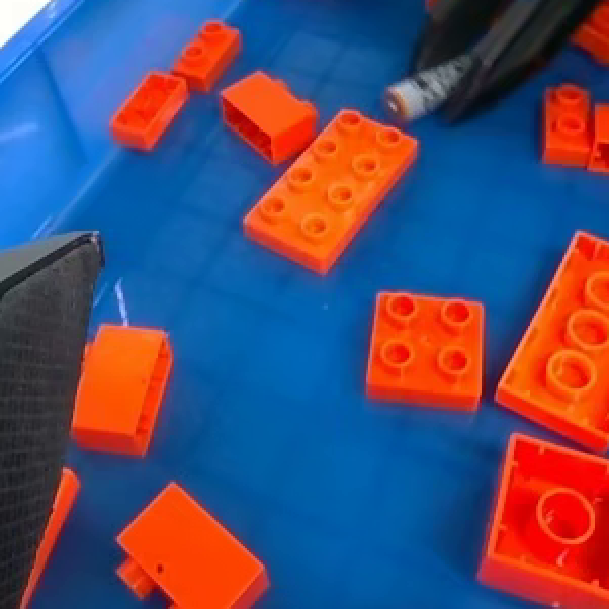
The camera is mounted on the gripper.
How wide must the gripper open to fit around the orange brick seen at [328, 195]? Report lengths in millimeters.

28 mm.

